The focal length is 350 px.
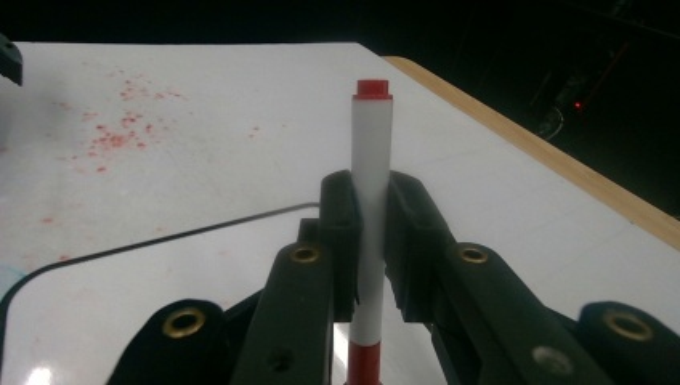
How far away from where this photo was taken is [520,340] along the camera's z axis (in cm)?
5.0

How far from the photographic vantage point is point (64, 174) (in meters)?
0.20

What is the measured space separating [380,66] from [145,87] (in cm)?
27.8

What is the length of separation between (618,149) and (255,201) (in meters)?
1.78

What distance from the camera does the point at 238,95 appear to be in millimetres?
317

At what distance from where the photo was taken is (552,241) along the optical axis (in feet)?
0.78

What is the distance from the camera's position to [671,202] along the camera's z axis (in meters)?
1.29

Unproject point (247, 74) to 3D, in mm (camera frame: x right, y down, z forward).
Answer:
(-94, -120, 356)

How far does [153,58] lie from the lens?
0.34 m

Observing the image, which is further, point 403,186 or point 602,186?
point 602,186

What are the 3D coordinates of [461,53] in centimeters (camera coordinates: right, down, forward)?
(45.4, -51.7, 129.5)

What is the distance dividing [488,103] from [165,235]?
145.0 centimetres

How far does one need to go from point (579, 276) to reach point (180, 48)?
0.42 m

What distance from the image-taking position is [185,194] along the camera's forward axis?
0.21 meters

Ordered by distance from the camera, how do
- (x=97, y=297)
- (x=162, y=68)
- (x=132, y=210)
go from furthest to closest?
(x=162, y=68), (x=132, y=210), (x=97, y=297)

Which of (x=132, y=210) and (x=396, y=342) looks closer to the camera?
(x=396, y=342)

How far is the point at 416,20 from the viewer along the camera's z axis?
1.26 meters
